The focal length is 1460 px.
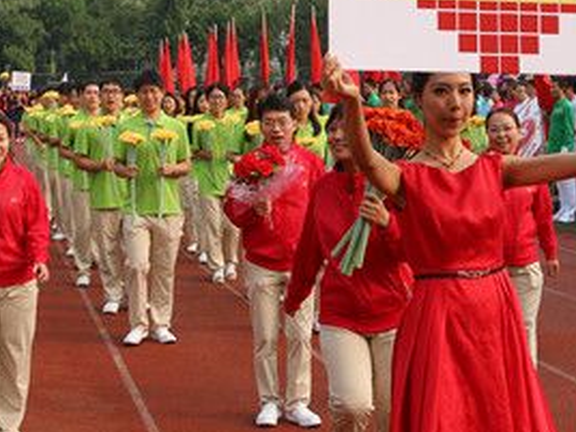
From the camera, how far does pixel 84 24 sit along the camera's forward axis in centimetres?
7497

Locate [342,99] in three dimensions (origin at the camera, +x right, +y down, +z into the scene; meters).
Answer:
(0.16, -0.34, 4.29)

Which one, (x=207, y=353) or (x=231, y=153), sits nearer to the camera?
(x=207, y=353)

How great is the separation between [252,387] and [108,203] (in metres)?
2.86

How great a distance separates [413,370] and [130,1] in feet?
247

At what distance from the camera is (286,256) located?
8.05 m

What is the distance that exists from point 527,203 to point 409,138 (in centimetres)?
264

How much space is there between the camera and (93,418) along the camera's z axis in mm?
8339

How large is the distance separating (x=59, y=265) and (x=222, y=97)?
3326 millimetres

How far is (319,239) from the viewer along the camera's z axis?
6.38m

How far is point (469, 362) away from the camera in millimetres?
4564

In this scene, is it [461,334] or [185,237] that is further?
[185,237]

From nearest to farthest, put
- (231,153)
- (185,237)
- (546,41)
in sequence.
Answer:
(546,41) → (231,153) → (185,237)

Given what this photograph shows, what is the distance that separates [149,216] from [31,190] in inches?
121

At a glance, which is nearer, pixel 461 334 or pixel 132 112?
pixel 461 334

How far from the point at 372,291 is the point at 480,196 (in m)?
1.67

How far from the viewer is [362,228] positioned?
5.02 m

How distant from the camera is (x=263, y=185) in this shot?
786 centimetres

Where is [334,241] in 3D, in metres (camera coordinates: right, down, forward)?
(0.20, 0.11, 6.28)

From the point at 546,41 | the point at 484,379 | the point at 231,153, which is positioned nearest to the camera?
the point at 484,379

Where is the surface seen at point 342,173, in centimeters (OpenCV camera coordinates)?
(24, -19, 638)

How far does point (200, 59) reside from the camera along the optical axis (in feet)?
245

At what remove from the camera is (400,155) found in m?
5.47
